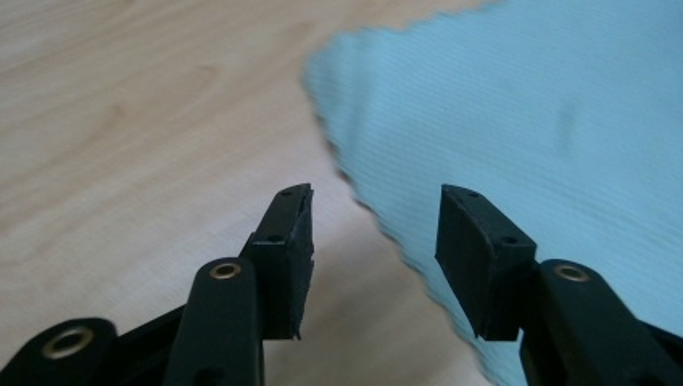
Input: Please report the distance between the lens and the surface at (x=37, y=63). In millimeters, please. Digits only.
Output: 159
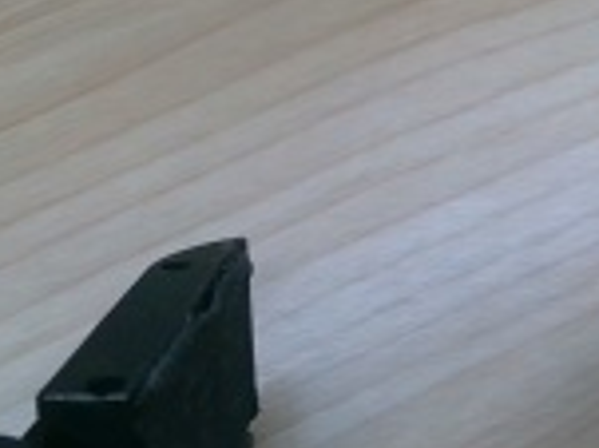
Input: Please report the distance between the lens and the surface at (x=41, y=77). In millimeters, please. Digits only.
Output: 144
